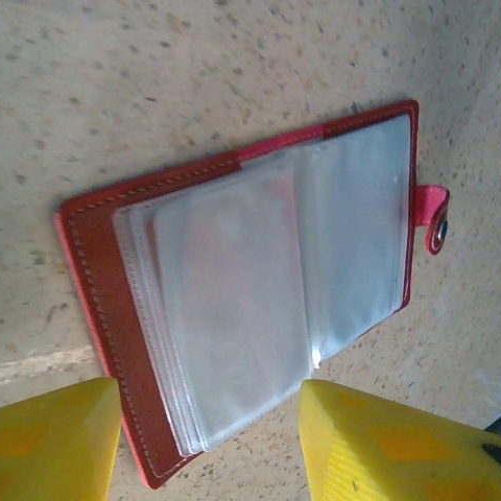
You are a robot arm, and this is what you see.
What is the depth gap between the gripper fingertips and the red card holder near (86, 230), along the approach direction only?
30 millimetres or so.

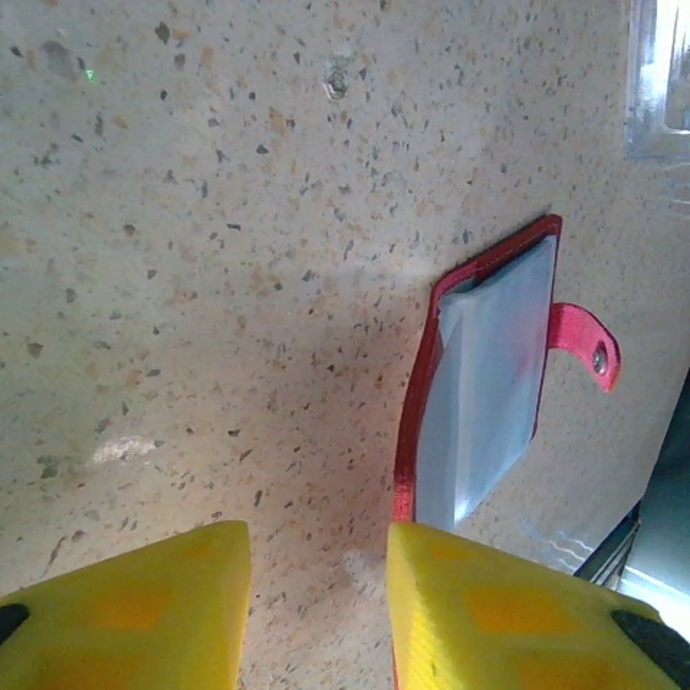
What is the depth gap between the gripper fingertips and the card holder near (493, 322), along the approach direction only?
92 millimetres or so.

